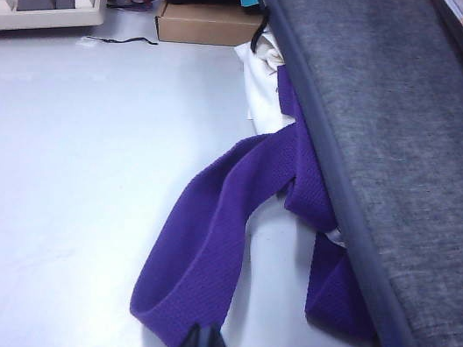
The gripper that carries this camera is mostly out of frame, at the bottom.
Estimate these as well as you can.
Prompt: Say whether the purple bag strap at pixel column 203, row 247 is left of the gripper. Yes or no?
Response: Yes.

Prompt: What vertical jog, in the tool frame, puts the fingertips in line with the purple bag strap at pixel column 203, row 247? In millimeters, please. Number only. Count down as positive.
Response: 58

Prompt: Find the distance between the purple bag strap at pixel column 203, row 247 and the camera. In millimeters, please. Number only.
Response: 206

